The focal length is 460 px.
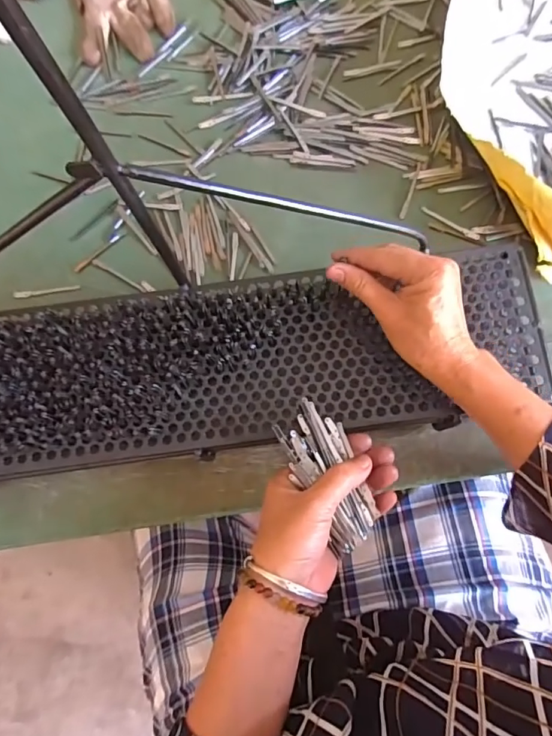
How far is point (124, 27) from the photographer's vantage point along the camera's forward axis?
0.563 metres

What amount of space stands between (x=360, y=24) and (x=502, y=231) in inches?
12.06

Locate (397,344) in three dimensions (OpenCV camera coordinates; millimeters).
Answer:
(93, -18, 347)

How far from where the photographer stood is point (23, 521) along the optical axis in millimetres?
451

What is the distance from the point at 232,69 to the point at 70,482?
0.482 meters

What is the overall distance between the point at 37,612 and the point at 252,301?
0.993 meters

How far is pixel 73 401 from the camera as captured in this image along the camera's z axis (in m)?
0.391

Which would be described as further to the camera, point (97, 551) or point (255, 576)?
point (97, 551)

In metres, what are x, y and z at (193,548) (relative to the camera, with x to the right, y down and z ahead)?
(-0.091, 0.202, 0.525)

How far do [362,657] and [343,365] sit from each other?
23.6 centimetres

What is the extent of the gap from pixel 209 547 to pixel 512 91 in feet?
2.021

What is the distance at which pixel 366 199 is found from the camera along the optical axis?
1.645ft

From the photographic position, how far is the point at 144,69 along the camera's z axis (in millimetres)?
560

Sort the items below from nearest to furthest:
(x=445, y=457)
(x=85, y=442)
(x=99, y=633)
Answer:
1. (x=85, y=442)
2. (x=445, y=457)
3. (x=99, y=633)

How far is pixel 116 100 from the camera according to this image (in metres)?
0.551

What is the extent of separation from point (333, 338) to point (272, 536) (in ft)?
0.552

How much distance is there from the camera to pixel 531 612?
41.1 cm

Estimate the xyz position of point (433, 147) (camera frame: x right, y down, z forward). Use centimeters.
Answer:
(17.4, -24.2, 50.4)

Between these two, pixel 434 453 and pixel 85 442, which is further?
pixel 434 453

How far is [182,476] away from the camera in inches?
17.47

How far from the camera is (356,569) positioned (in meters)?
0.455

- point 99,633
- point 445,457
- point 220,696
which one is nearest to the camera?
point 220,696

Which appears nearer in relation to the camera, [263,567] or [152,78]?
[263,567]
